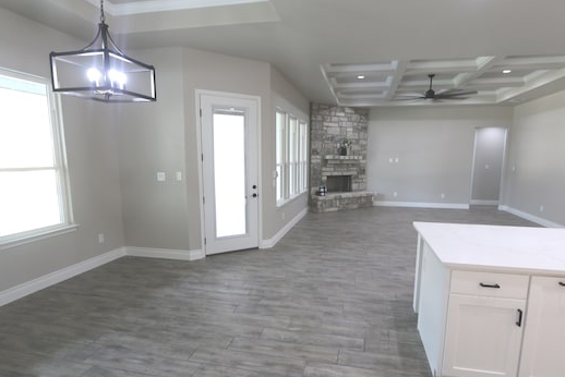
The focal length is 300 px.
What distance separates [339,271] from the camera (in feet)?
12.3

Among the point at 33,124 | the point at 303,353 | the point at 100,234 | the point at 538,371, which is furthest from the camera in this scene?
the point at 100,234

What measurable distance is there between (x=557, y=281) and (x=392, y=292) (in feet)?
5.65

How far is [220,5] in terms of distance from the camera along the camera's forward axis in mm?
3262

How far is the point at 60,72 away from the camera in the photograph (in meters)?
3.24

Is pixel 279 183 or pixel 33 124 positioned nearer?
pixel 33 124

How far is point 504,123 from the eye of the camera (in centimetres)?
762

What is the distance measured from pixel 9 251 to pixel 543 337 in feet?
14.7

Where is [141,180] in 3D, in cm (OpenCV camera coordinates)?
(-193, -10, 431)

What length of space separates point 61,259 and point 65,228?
0.37 m

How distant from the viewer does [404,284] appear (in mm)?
3332

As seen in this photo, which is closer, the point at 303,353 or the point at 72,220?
the point at 303,353

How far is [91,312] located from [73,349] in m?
0.57

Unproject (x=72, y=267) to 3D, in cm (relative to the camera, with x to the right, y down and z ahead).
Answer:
(-250, 96, 377)

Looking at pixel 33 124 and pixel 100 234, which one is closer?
pixel 33 124

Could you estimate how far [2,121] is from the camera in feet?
10.3

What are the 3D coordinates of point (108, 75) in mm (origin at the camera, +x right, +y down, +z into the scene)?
(-1048, -681, 1942)

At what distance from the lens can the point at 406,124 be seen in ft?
27.4

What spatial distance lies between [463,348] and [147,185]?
158 inches

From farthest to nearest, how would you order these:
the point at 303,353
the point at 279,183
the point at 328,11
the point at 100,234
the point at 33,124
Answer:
the point at 279,183 > the point at 100,234 > the point at 33,124 > the point at 328,11 > the point at 303,353

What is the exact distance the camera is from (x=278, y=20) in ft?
10.2

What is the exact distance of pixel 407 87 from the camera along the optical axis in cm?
641

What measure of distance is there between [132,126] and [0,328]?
2.57m
